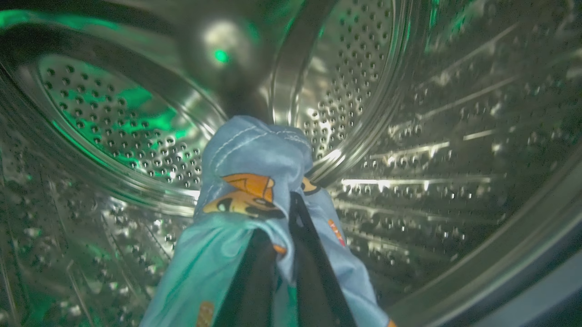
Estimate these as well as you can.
- In terms of depth, which comes first from the camera: the spot at pixel (476,268) or the spot at pixel (439,56)?
- The spot at pixel (476,268).
- Looking at this photo, what's the depth of the spot at pixel (302,37)?
- 29.1 centimetres.
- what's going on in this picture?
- a gripper is holding a light blue cloth with cartoon prints inside a shiny, perforated metal drum, with some green light reflecting off the metal.
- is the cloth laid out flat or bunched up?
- it's bunched up and hanging from the gripper.
- Quick one: depth of the spot at pixel (131,148)?
- 30.9 centimetres.
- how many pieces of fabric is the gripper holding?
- just one
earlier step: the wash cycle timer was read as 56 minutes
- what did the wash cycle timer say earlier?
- it said 56 minutes.
- I'm checking: the perforated steel drum near (409,136) further than 10 centimetres from the camera? Reply YES or NO.
- YES.
